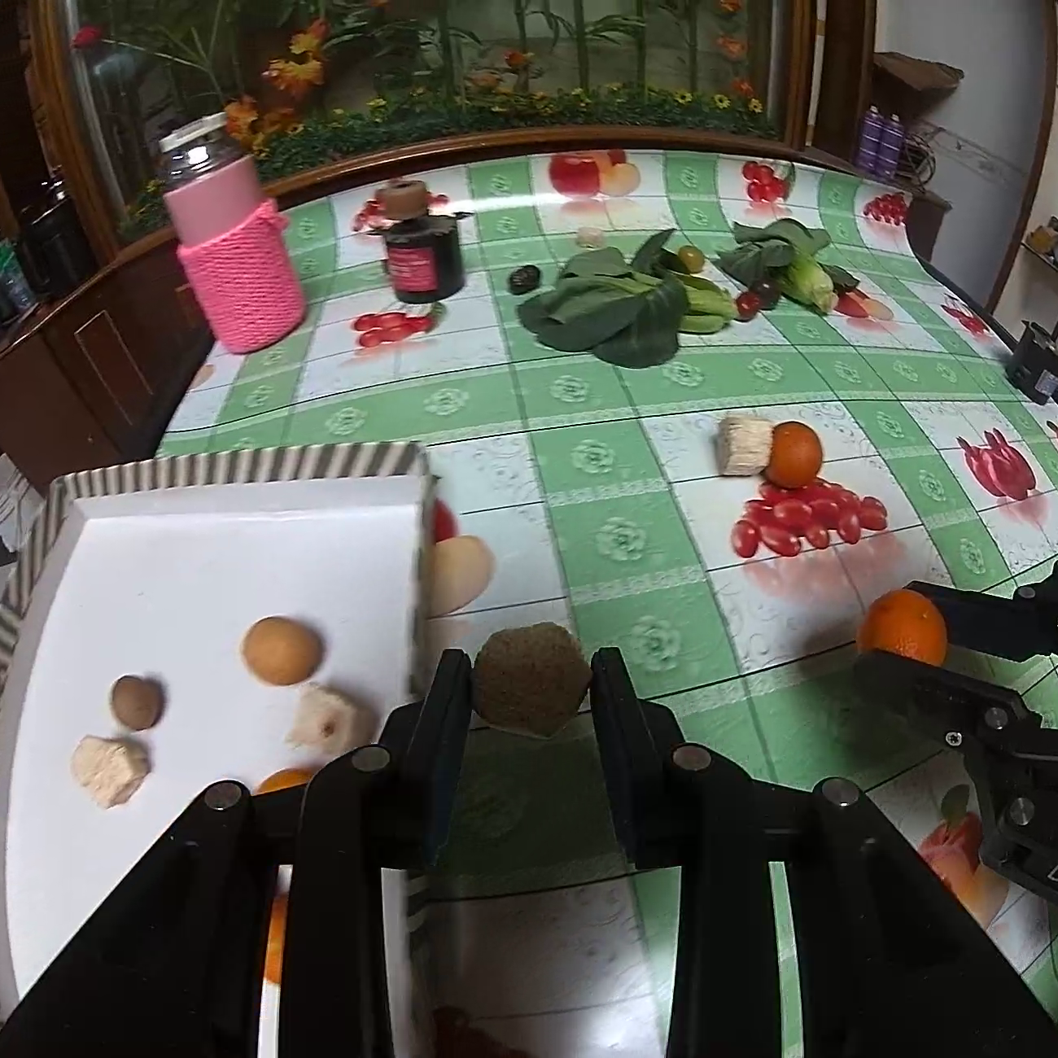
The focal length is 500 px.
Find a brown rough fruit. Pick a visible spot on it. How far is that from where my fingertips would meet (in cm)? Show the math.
Where the fingertips would meet: at (529, 664), depth: about 13.1 cm
Brown rough fruit: at (527, 678), depth: about 11.0 cm
Forward = object depth - fingertip depth = 11.0 - 13.1 = -2.1 cm
Right of the fingertips: about 0.0 cm
Down from the fingertips: about -0.2 cm
Straight-line distance = sqrt(forward^2 + right^2 + down^2) = sqrt((-2.1)^2 + 0.0^2 + (-0.2)^2) = 2.1 cm
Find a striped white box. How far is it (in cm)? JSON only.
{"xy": [212, 562], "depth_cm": 20.1}
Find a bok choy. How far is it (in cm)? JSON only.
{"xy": [810, 281], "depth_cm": 30.9}
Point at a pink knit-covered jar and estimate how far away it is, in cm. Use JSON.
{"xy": [237, 253], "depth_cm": 25.7}
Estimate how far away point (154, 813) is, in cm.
13.2
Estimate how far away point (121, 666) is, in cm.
16.7
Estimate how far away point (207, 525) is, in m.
0.211
